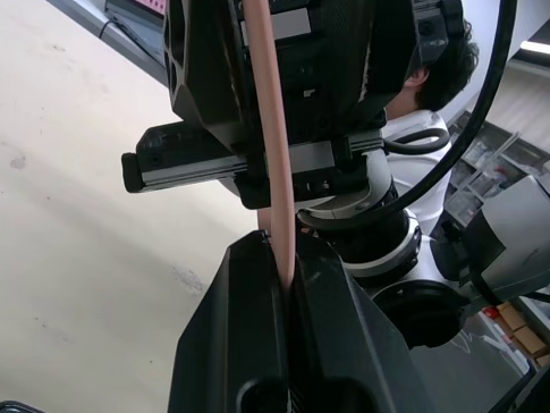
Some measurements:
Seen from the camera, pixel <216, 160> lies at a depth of 13 centimeters.
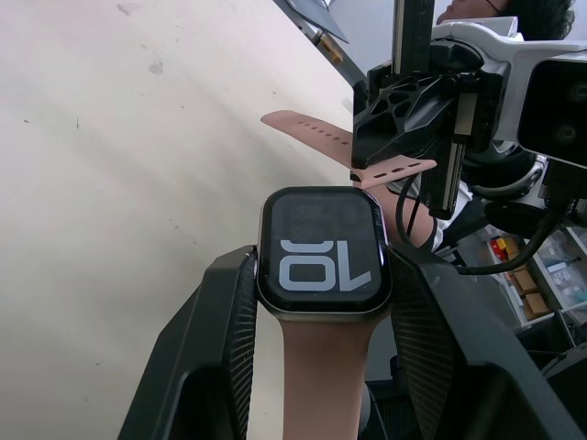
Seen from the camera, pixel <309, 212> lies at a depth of 10 centimeters.
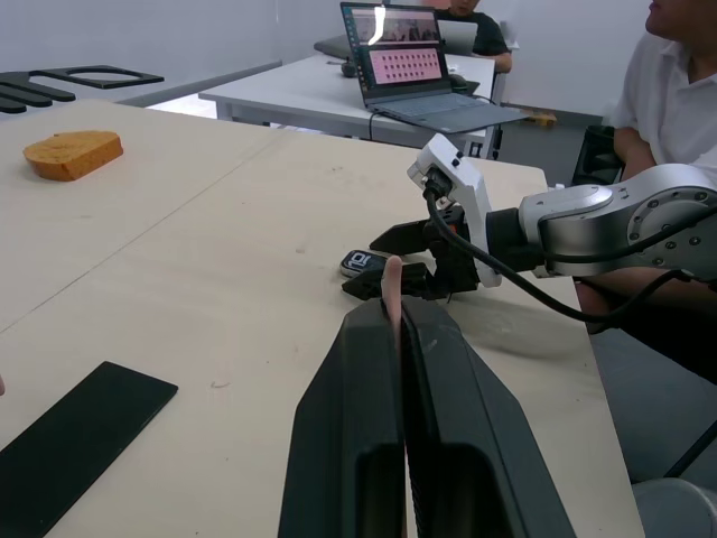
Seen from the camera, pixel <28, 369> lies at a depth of 27 centimeters.
